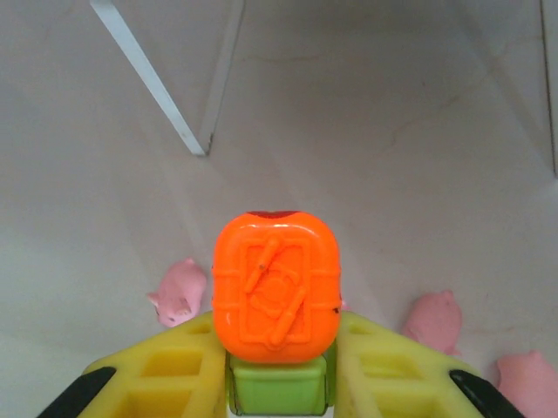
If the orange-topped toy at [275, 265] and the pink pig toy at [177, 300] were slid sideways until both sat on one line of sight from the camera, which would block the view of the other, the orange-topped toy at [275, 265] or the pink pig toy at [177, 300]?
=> the orange-topped toy
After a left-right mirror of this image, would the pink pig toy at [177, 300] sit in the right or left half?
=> right
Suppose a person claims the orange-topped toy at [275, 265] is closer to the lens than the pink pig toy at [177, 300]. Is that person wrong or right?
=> right
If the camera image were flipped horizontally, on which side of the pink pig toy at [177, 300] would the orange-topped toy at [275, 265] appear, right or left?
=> left
